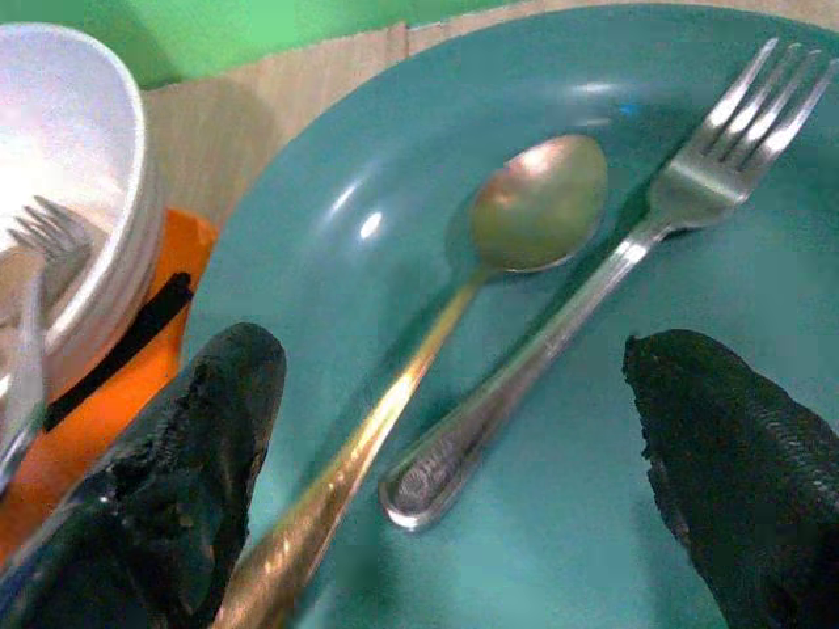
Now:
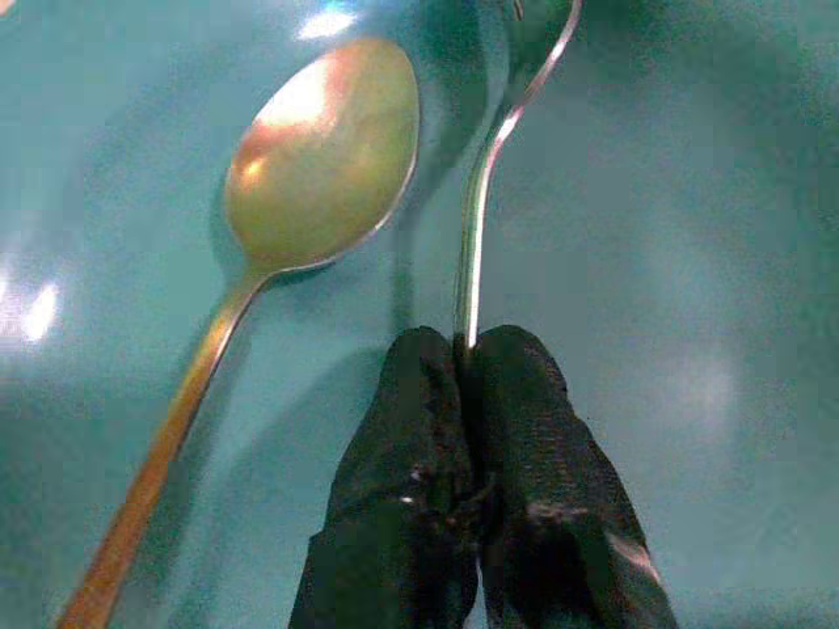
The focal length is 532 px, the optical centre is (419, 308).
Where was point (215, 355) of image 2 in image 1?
[464, 310]
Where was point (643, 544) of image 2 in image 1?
on the gripper
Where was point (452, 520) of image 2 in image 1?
on the gripper
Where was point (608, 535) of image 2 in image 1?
on the gripper
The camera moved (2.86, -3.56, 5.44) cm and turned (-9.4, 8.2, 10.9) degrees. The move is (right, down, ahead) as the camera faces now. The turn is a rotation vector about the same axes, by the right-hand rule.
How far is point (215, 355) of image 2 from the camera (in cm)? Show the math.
Same point in image 1: (464, 310)
Lens distortion: small
Corrected for the turn = (464, 310) rotated by (9.4, -8.2, -10.9) degrees = (379, 221)
Shift in x = 379 - 215 = 164 px
Pixels from centre = 379 - 419 = -40 px
Depth = (focal length * move right - pixels from centre * move ahead) / shift = (532 * 2.86 - (-40) * 5.44) / 164 = (1521.52 - (-217.6)) / 164 = 1739.12 / 164 = 10.6 cm
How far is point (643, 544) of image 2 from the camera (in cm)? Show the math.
Same point in image 1: it moves with the camera, so can't triangulate
Depth ≈ 5.9 cm
